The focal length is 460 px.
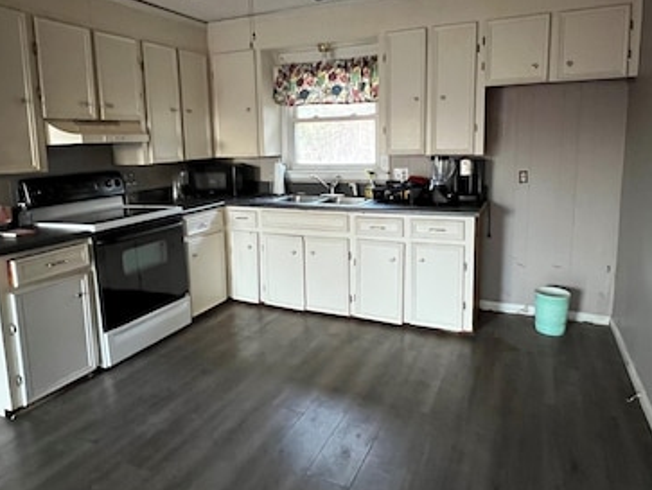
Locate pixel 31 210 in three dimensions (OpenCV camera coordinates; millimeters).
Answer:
(-1892, -232, 2917)

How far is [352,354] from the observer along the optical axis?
10.0ft

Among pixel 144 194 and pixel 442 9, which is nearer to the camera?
pixel 442 9

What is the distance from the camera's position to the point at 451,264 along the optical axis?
3.19m

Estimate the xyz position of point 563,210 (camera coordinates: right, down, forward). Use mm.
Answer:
(1735, -267, 3371)

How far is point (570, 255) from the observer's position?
11.2 feet

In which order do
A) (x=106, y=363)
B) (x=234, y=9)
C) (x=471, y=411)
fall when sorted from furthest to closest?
(x=234, y=9), (x=106, y=363), (x=471, y=411)

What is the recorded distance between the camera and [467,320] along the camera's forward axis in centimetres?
324

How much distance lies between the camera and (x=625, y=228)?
2986 mm

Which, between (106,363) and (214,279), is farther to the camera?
(214,279)

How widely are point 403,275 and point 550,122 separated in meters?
1.53

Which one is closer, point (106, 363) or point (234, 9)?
point (106, 363)

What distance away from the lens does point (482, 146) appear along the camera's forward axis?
323 centimetres

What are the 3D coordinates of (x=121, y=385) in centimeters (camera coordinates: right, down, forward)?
(-120, 80, 275)

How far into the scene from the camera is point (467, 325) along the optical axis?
326 centimetres

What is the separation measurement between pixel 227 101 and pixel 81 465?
2937 mm

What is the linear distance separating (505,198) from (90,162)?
3144 mm

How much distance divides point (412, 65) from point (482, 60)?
492 millimetres

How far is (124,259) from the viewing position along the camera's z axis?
292 cm

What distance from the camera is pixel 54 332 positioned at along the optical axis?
260 cm

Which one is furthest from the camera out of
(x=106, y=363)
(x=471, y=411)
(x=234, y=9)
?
(x=234, y=9)

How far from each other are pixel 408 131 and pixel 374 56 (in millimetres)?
784

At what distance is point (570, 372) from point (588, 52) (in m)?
1.98
